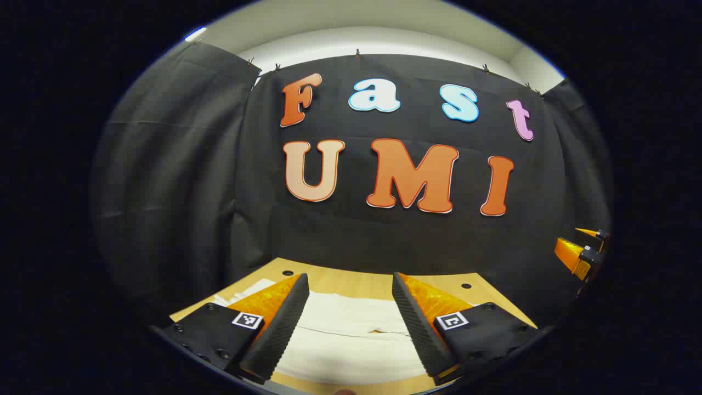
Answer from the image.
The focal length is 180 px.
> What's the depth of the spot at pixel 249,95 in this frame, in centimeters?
72.6 centimeters
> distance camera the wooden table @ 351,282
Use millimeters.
777 millimeters
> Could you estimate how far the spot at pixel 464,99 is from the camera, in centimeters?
52.9 centimeters
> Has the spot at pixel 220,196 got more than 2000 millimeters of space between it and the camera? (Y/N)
N
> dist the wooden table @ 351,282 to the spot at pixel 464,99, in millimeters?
1123 millimeters
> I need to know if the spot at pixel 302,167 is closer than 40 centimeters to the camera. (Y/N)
N
